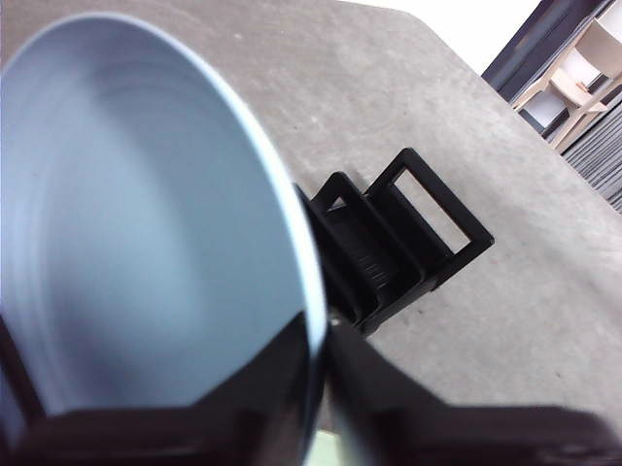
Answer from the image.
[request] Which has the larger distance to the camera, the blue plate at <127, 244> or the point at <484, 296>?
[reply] the point at <484, 296>
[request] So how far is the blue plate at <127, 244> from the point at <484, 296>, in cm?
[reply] 39.1cm
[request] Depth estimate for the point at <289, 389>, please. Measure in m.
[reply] 0.089m
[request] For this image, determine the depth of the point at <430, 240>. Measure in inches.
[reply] 16.6in
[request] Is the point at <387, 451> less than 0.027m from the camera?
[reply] no
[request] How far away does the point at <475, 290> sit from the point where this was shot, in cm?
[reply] 47.1cm
